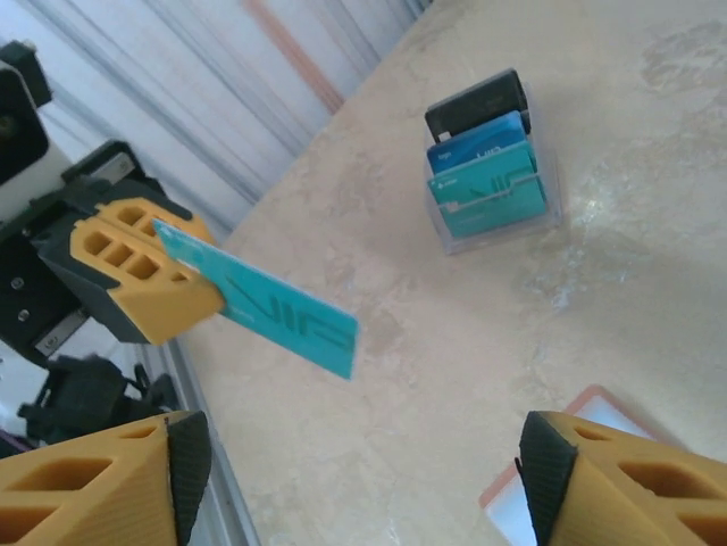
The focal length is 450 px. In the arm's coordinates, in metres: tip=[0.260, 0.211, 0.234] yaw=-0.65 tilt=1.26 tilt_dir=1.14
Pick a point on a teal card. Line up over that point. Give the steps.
Teal card: at (273, 312)
Going straight down, the gripper lands: below the picture
Gap right in the picture ≈ -0.055 m
Gap up in the picture ≈ 0.065 m
Picture right, in the arm's axes = (cos(yaw), sin(yaw)) = (cos(-0.65), sin(-0.65)) = (0.796, -0.605)
Picture up, in the arm's axes = (-sin(yaw), cos(yaw)) = (0.605, 0.796)
Move = gap right × picture right + gap up × picture up = -0.055 × (0.796, -0.605) + 0.065 × (0.605, 0.796) = (-0.004, 0.085) m
New position = tip + move = (0.260, 0.211) + (-0.004, 0.085) = (0.256, 0.296) m
Distance to move = √((-0.004)² + 0.085²) = 0.085 m
Lined up before moving (within 0.02 m)? 0.085 ≥ 0.02, so no
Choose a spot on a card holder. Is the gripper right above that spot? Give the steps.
Card holder: at (493, 205)
Going straight down, the gripper lands: below the picture
Gap right in the picture ≈ 0.003 m
Gap up in the picture ≈ 0.265 m
Picture right, in the arm's axes = (cos(yaw), sin(yaw)) = (cos(-0.65), sin(-0.65)) = (0.796, -0.605)
Picture up, in the arm's axes = (-sin(yaw), cos(yaw)) = (0.605, 0.796)
Move = gap right × picture right + gap up × picture up = 0.003 × (0.796, -0.605) + 0.265 × (0.605, 0.796) = (0.163, 0.209) m
New position = tip + move = (0.260, 0.211) + (0.163, 0.209) = (0.423, 0.420) m
Distance to move = √(0.163² + 0.209²) = 0.265 m
Lined up (within 0.02 m)? 0.265 ≥ 0.02, so no
